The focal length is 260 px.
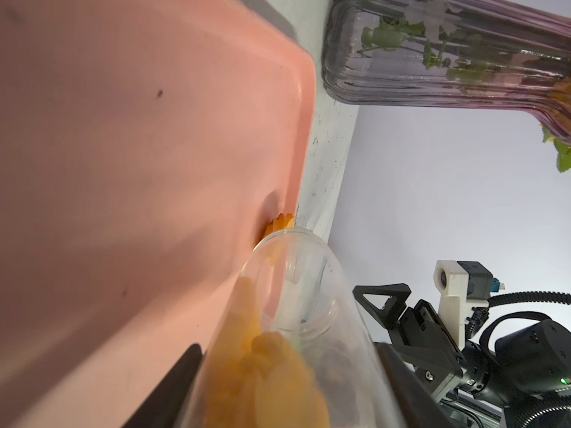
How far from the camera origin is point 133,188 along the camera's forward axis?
7.8 centimetres

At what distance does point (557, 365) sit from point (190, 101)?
38.4 cm

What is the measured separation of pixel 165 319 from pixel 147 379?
0.084 ft

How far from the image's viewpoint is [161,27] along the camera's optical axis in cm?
7.2

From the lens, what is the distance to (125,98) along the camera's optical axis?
0.068 metres

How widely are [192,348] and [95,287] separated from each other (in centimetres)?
3.3

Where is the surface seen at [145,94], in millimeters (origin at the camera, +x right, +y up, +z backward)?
(-39, 32, -73)

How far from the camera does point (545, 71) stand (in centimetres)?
18.0

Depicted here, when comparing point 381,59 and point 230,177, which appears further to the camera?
point 381,59

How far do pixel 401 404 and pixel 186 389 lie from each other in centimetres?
5.3

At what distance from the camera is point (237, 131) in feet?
0.399

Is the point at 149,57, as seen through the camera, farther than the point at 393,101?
No

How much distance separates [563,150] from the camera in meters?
0.229

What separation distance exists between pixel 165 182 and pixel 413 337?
356 mm

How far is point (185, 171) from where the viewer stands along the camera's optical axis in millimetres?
97

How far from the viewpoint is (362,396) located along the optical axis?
0.061m

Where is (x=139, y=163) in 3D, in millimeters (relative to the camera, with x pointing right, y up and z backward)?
(-44, 14, -78)

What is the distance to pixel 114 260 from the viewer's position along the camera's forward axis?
8.0cm

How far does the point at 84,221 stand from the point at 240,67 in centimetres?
8.1

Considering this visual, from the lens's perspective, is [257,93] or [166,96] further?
[257,93]

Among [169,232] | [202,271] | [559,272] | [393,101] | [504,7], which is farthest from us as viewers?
[559,272]

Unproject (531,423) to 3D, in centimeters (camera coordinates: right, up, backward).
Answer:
(28.1, -22.3, -28.5)

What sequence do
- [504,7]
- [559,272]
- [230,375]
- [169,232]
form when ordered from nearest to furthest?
1. [230,375]
2. [169,232]
3. [504,7]
4. [559,272]
